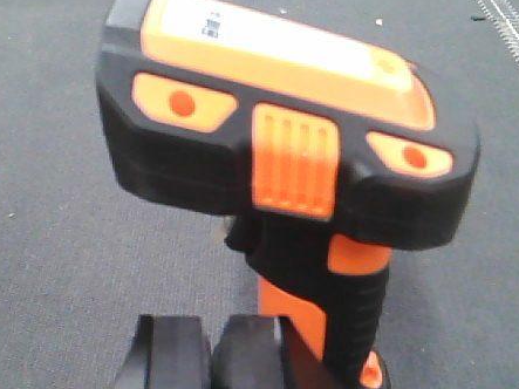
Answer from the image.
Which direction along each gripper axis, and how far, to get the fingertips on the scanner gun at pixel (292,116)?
1.8cm to the right; 4.1cm up; 3.5cm forward.
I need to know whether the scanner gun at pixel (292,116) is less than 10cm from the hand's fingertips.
Yes.
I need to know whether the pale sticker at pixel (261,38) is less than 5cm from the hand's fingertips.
No.
